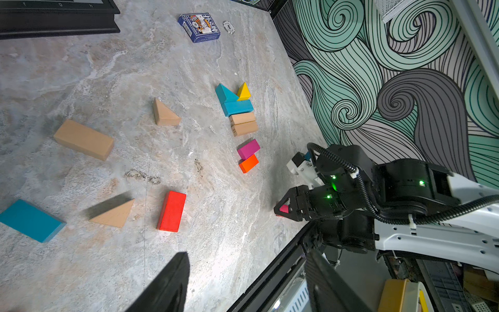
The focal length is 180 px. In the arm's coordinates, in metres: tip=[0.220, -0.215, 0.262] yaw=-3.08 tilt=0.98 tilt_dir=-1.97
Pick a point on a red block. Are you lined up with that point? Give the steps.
Red block: at (169, 223)
Where the gripper would land if lowered vertically: (163, 240)
Offset right in the picture ≈ 0.000 m
Offset up in the picture ≈ 0.024 m
Picture right, in the arm's axes = (cos(yaw), sin(yaw)) = (cos(-3.08), sin(-3.08)) = (-0.998, -0.062)
Picture up, in the arm's axes = (-sin(yaw), cos(yaw)) = (0.062, -0.998)
Move = offset right · picture right + offset up · picture up = 0.000 · (-0.998, -0.062) + 0.024 · (0.062, -0.998) = (0.001, -0.024) m
Target = tip + move = (0.220, -0.215) + (0.001, -0.024) = (0.221, -0.239) m
Length of the move = √(0.001² + (-0.024)²) = 0.024 m
Lined up (within 0.02 m)? 0.024 ≥ 0.02, so no
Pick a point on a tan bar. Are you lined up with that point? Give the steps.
Tan bar: at (73, 135)
Where the gripper would land if lowered vertically: (163, 240)
Offset right in the picture ≈ -0.140 m
Offset up in the picture ≈ 0.129 m
Picture right, in the arm's axes = (cos(yaw), sin(yaw)) = (cos(-3.08), sin(-3.08)) = (-0.998, -0.062)
Picture up, in the arm's axes = (-sin(yaw), cos(yaw)) = (0.062, -0.998)
Move = offset right · picture right + offset up · picture up = -0.140 · (-0.998, -0.062) + 0.129 · (0.062, -0.998) = (0.148, -0.120) m
Target = tip + move = (0.220, -0.215) + (0.148, -0.120) = (0.368, -0.335) m
Length of the move = √(0.148² + (-0.120)²) = 0.191 m
Lined up (within 0.02 m)? 0.191 ≥ 0.02, so no
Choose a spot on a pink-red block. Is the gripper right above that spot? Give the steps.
Pink-red block: at (250, 148)
Where the gripper would land if lowered vertically: (163, 240)
Offset right in the picture ≈ 0.168 m
Offset up in the picture ≈ 0.191 m
Picture right, in the arm's axes = (cos(yaw), sin(yaw)) = (cos(-3.08), sin(-3.08)) = (-0.998, -0.062)
Picture up, in the arm's axes = (-sin(yaw), cos(yaw)) = (0.062, -0.998)
Move = offset right · picture right + offset up · picture up = 0.168 · (-0.998, -0.062) + 0.191 · (0.062, -0.998) = (-0.156, -0.201) m
Target = tip + move = (0.220, -0.215) + (-0.156, -0.201) = (0.064, -0.416) m
Length of the move = √((-0.156)² + (-0.201)²) = 0.254 m
Lined up (within 0.02 m)? 0.254 ≥ 0.02, so no
